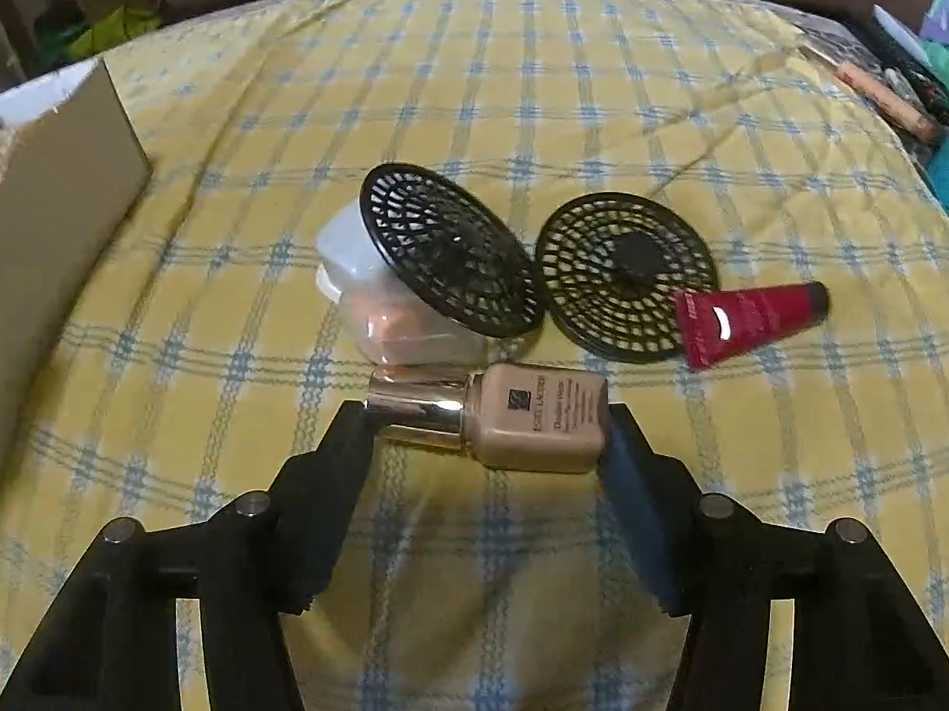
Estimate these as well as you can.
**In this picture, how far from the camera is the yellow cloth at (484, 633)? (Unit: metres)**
0.096

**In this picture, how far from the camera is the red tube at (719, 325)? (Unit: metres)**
0.138

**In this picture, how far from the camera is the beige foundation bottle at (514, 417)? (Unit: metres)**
0.112

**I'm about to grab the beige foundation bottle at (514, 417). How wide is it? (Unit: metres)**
0.025

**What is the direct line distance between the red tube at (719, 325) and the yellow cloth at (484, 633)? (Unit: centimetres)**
11.1

